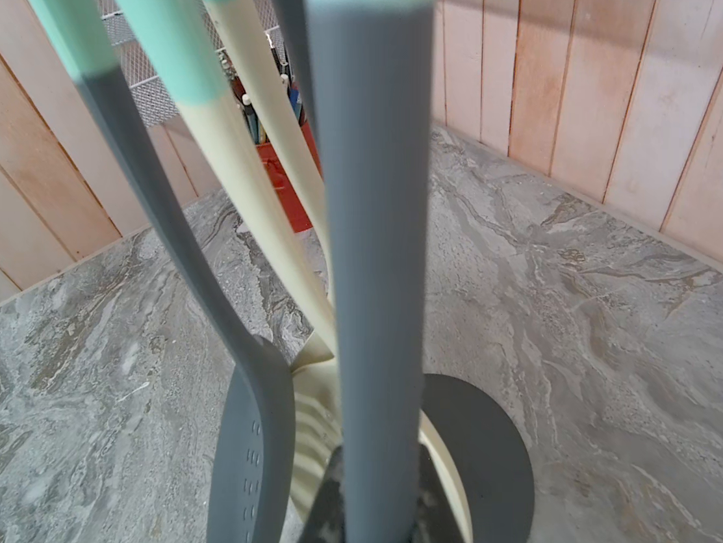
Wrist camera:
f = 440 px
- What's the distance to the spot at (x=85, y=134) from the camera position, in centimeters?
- ~54.9 cm
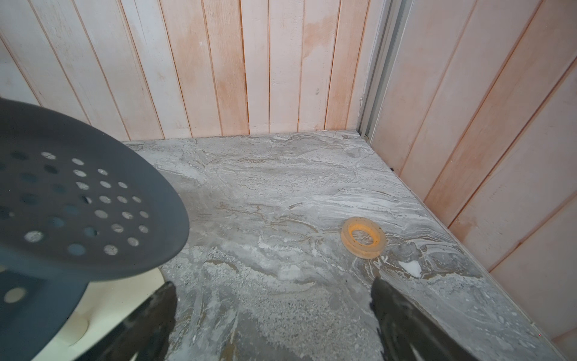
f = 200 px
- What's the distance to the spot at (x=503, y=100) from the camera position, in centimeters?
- ~24.2 cm
